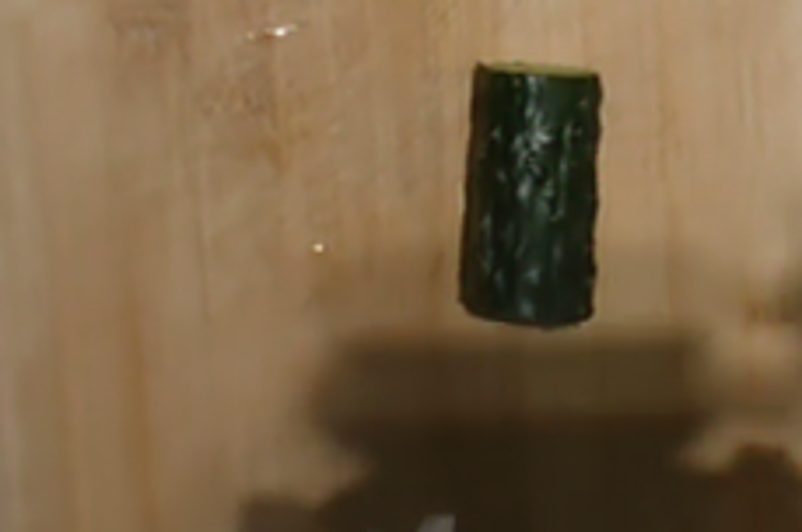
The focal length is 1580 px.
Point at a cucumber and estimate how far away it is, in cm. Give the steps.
Position in the image: (537, 103)
Edges: (524, 323), (536, 67)
Span in the image = sqrt((536 - 524)^2 + (323 - 67)^2) = 256 px
True span ≈ 6.1 cm
Depth = focal length * true span / span in the image = 1580 * 6.1 / 256 = 37.6 cm
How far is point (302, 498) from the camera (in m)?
0.41
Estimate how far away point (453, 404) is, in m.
0.41
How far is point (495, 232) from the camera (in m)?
0.38
